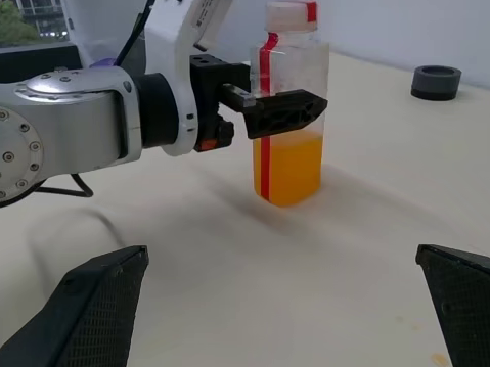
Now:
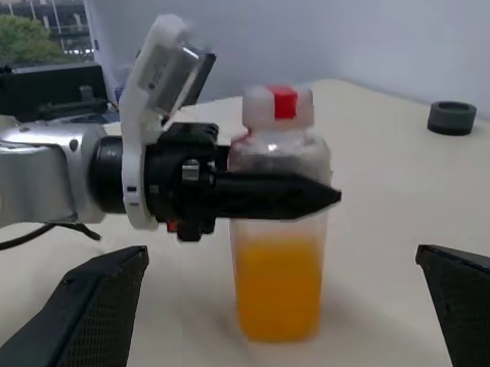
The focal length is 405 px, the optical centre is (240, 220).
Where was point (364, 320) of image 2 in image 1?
[345, 286]
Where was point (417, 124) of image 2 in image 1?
[402, 91]
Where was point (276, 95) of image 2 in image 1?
moved
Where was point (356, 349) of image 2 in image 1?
[336, 316]
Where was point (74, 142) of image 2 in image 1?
moved
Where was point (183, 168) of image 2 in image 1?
moved
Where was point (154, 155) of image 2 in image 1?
moved
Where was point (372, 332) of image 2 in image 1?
[354, 298]
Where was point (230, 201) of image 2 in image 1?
moved
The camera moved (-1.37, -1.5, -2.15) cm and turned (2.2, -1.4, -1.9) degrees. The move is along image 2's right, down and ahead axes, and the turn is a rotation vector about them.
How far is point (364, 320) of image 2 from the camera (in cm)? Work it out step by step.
Same point in image 1: (345, 286)
Lens distortion: small
With the camera's turn undone = (345, 286) rotated by (-2.2, 1.4, 1.9) degrees = (354, 306)
Shift in y = 306 - 320 = -14 px
Pixels from centre = 306 - 220 = 86 px
Depth = (focal length · move down - pixels from centre · move ahead) / shift = (405 · (-1.5) - 86 · (-2.15)) / (-14) = (-607.5 - (-184.9)) / (-14) = -422.6 / (-14) = 30.2 cm
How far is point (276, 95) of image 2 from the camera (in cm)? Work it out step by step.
Same point in image 1: it moved, so can't triangulate
Depth ≈ 21.8 cm
